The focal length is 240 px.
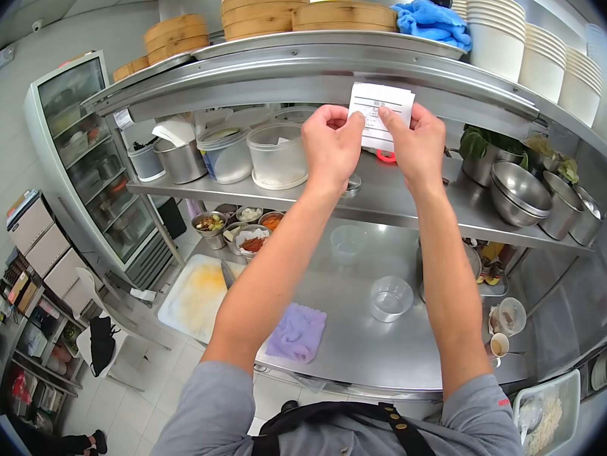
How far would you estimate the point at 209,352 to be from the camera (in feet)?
0.822

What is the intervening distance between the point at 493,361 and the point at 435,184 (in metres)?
0.703

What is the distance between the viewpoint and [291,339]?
67.2 cm

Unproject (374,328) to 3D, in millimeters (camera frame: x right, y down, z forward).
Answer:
(257, 363, 768)

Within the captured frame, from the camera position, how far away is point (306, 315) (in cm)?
73.5

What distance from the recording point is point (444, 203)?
0.240 meters

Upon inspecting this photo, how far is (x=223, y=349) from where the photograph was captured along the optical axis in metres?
0.247

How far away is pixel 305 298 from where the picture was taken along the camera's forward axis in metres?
0.903

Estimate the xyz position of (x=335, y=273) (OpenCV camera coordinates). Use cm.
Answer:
(12.8, 18.4, 93.4)

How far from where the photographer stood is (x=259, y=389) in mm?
1224

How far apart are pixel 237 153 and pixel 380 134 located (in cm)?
33.8

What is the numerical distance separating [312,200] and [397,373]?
0.668m

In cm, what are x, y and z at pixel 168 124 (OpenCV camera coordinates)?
(-29.5, -22.5, 41.9)

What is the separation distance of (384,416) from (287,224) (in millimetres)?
317

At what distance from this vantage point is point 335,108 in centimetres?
27.4

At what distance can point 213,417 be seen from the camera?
6.56 inches

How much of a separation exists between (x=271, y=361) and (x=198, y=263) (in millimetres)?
499

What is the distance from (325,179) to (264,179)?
26.3 centimetres
